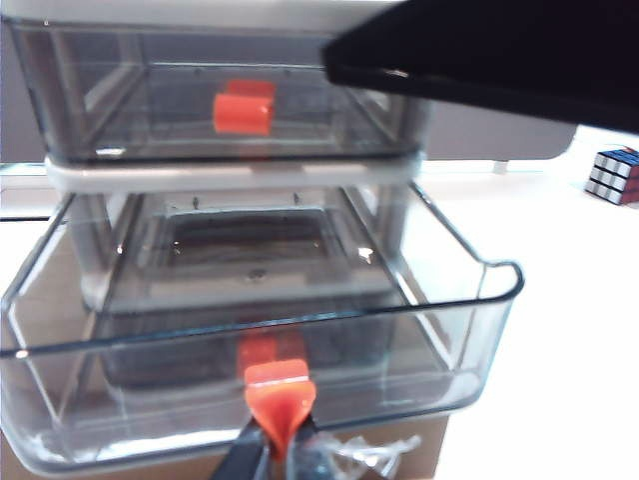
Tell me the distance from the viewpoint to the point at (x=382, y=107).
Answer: 15.6 cm
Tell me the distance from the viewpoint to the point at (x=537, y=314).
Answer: 41.9 cm
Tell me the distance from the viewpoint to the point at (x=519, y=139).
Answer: 68.1 cm
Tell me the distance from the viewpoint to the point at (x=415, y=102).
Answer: 15.8 cm
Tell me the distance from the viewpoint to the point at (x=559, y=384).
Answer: 34.4 cm
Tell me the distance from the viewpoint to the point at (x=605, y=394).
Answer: 33.7 cm
